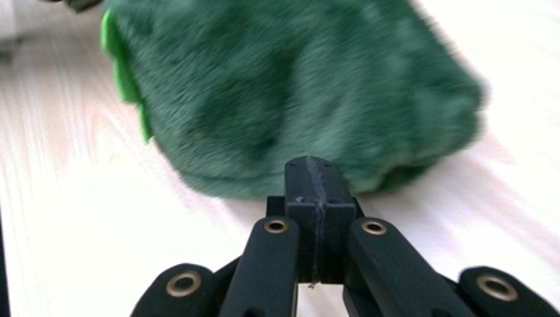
Quick sanity check: the point at column 490, row 264 more than 3.6 inches out from the camera? (Y/N)
Answer: Y
Can you see whether the point at column 412, row 210 or the point at column 349, row 297 is farther from the camera?
Answer: the point at column 412, row 210
Length of the straight line joining the point at column 307, row 292 and the point at column 13, row 157?
Answer: 8.3 inches
What distance is the point at column 363, row 178 from the camera at?
Answer: 4.0 inches
The point at column 108, row 295 from the point at column 363, row 178, distance?
Answer: 5.1 inches
So how far is the point at column 412, row 210 from the point at column 349, row 297?
Answer: 3.1 inches
quick q: the point at column 307, row 292 under 3 inches from the cam? (Y/N)
Answer: N
The point at column 108, row 295 vs the point at column 13, row 157, which is nearer the lens?
Answer: the point at column 108, row 295
